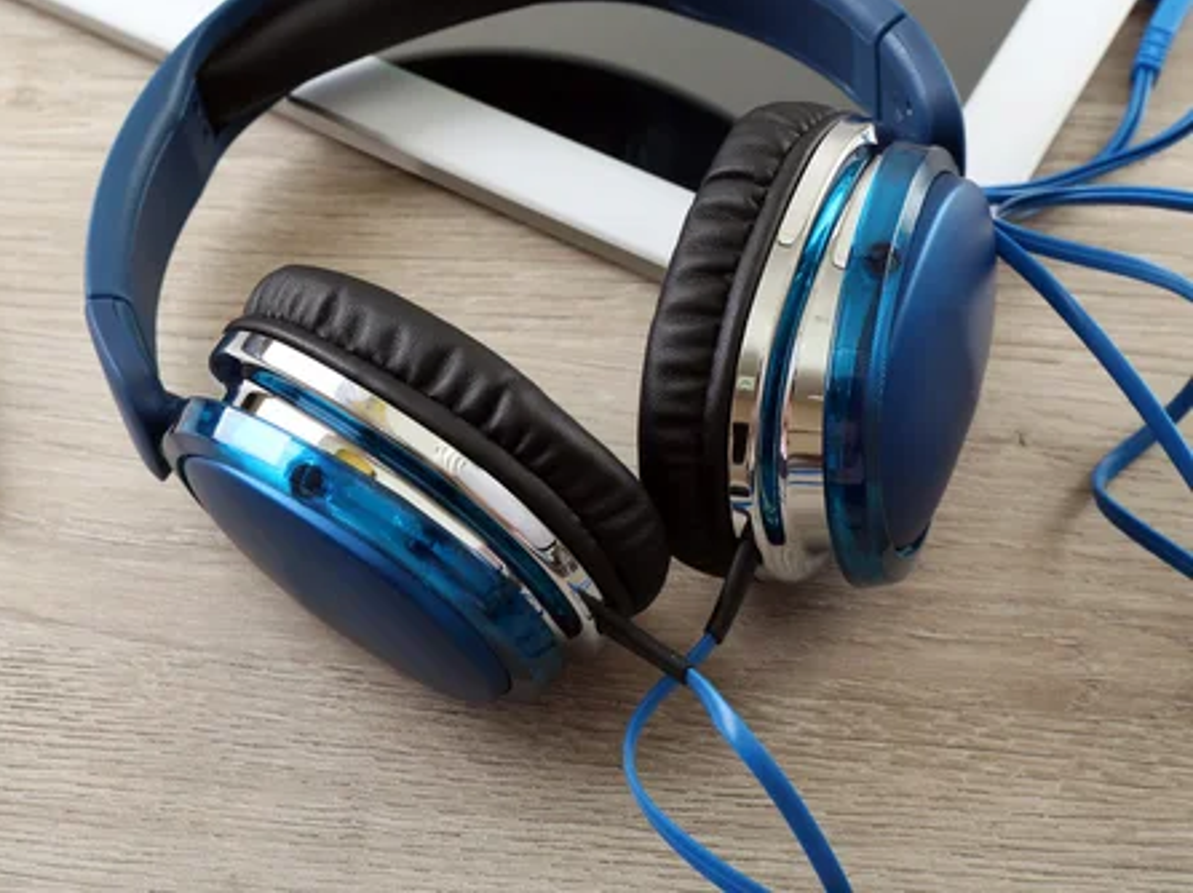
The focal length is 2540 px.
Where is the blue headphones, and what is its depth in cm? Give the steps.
Position in the image: (736, 327)
Opposite edges: (111, 383), (993, 239)
Apparent size = √((993 − 111)² + (383 − 239)²) = 894 px
Physical size ≈ 17.5 cm
Distance = focal length × physical size ÷ apparent size = 2540 × 17.5 ÷ 894 = 49.7 cm
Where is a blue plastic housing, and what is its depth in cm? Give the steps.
Position in the image: (905, 359)
Opposite edges: (873, 584), (937, 151)
Apparent size = √((937 − 873)² + (584 − 151)²) = 438 px
Physical size ≈ 8.4 cm
Distance = focal length × physical size ÷ apparent size = 2540 × 8.4 ÷ 438 = 48.7 cm
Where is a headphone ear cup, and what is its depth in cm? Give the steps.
Position in the image: (718, 327)
Opposite edges: (675, 552), (766, 108)
Apparent size = √((766 − 675)² + (552 − 108)²) = 453 px
Physical size ≈ 8.8 cm
Distance = focal length × physical size ÷ apparent size = 2540 × 8.8 ÷ 453 = 49.3 cm
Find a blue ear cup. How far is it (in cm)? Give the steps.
Position in the image: (402, 487)
Opposite edges: (220, 343), (595, 643)
Apparent size = √((595 − 220)² + (643 − 343)²) = 480 px
Physical size ≈ 9.3 cm
Distance = focal length × physical size ÷ apparent size = 2540 × 9.3 ÷ 480 = 49.2 cm
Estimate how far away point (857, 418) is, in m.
0.478
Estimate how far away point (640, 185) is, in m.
0.595
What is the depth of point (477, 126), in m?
0.611
